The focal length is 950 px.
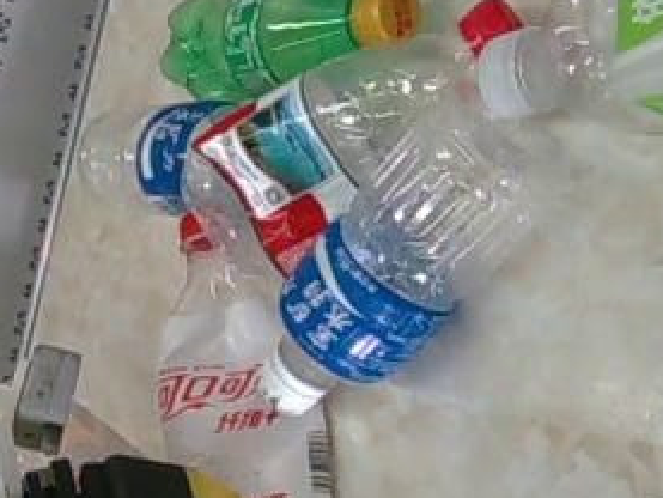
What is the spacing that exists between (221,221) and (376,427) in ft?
0.42

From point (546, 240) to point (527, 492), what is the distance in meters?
0.10

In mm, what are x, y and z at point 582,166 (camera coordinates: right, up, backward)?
(98, 31, -399)

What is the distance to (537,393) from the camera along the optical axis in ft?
1.28

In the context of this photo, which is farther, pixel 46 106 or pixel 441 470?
pixel 46 106

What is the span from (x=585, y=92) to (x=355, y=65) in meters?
0.10

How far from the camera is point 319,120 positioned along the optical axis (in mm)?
432

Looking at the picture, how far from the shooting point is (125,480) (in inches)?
14.94

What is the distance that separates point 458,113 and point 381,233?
0.06 meters

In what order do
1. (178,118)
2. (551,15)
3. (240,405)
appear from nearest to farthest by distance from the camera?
(551,15)
(240,405)
(178,118)

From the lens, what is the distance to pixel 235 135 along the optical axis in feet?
1.50

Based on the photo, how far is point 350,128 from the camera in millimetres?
429

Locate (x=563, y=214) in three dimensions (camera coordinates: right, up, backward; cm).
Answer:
(9.1, 1.3, -40.0)

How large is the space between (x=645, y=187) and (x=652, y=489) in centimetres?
11.2

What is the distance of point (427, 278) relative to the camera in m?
0.40

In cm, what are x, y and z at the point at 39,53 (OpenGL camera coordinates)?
(-24.7, 16.5, -79.3)

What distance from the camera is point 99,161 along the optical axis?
1.830 feet

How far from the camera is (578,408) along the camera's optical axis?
1.233 feet

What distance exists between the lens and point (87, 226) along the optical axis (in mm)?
688

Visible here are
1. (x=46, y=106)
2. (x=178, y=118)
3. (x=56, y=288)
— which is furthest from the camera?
(x=46, y=106)

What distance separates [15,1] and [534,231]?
1.767ft

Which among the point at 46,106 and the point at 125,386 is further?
the point at 46,106

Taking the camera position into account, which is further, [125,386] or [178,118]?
[125,386]
